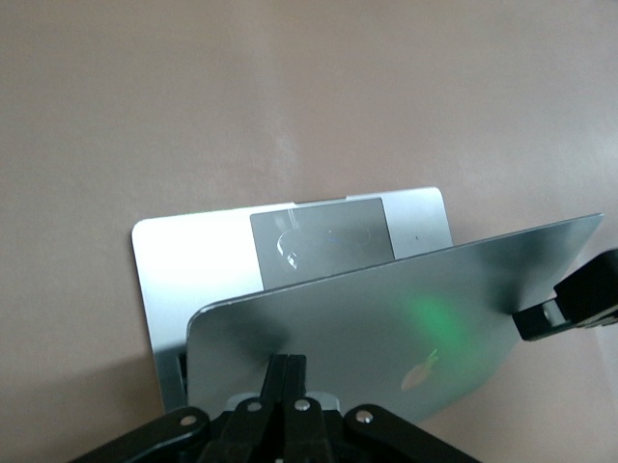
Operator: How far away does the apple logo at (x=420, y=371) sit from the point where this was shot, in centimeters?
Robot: The camera is 26.7 cm from the apple logo at (x=420, y=371).
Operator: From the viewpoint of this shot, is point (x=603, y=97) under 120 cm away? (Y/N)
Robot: Y
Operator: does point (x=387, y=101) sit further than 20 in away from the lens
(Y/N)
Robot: N
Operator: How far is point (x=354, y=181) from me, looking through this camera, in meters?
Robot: 0.354 m or so.
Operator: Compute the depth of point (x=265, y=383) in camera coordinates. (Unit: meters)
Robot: It's 0.135 m away.
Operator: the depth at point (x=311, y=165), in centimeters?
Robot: About 33.2 cm.
